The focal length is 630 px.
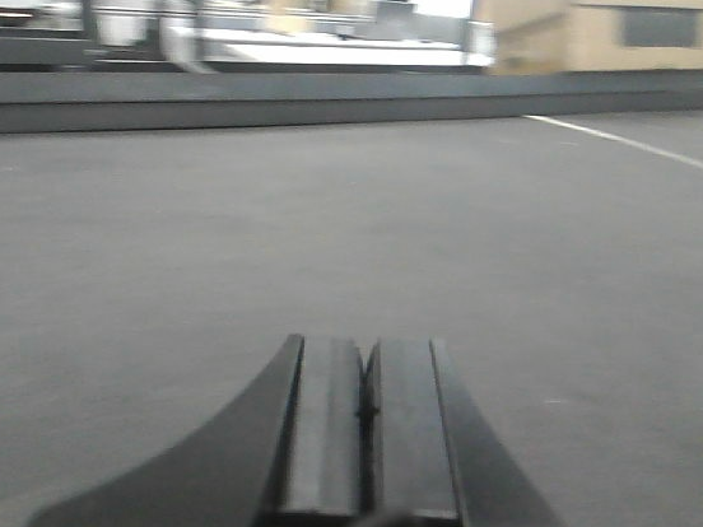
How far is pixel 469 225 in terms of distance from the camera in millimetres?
642

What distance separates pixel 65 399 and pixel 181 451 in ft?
0.954

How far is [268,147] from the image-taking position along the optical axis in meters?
0.898

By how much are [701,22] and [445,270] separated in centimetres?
114.8

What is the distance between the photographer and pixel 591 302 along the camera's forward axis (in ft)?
1.610

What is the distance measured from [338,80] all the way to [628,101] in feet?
2.149

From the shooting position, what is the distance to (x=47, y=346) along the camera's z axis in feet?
1.279

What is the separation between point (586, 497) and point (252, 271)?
30.4 cm

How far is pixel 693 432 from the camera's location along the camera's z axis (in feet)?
1.131

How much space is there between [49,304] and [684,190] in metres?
0.732

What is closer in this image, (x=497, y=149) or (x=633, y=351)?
(x=633, y=351)

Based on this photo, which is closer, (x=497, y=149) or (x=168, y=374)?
(x=168, y=374)

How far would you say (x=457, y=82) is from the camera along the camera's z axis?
3.727ft

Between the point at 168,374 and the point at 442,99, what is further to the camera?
the point at 442,99

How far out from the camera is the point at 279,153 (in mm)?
870

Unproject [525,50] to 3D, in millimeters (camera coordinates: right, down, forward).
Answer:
(355, -436, 1270)

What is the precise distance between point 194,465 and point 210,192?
0.640 metres

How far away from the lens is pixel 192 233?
22.76 inches

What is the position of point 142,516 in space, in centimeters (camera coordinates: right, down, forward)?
(-2.2, 2.6, 6.7)

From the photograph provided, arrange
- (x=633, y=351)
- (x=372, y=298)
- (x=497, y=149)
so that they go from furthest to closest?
(x=497, y=149)
(x=372, y=298)
(x=633, y=351)

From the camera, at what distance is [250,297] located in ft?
1.536

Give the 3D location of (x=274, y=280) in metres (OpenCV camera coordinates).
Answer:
(-0.061, 0.013, 0.499)

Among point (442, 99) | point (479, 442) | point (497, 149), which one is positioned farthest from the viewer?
point (442, 99)
